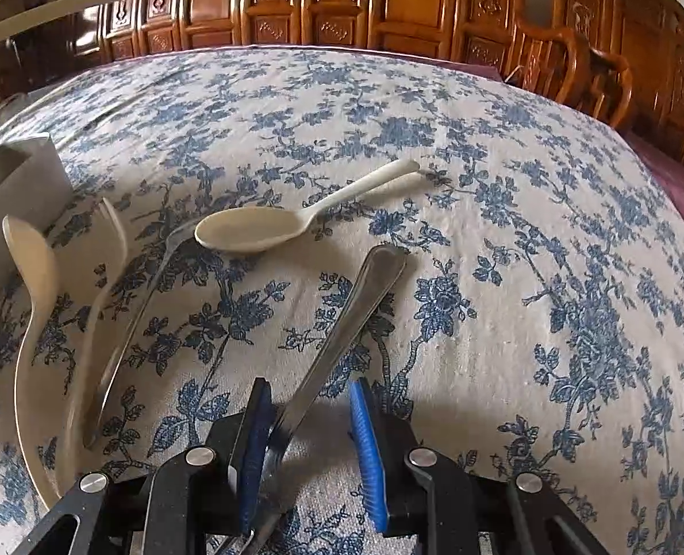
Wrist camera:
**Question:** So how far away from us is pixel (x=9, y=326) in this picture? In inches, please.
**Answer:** It's roughly 5.2 in from the lens.

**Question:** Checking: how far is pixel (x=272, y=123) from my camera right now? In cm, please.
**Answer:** 27.8 cm from the camera.

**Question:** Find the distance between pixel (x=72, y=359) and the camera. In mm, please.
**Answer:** I'd estimate 125 mm.

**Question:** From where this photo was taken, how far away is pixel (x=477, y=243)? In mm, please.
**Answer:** Depth: 189 mm.

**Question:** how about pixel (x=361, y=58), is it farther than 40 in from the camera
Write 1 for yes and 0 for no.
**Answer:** 0

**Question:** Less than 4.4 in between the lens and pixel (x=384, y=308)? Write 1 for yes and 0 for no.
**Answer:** 0

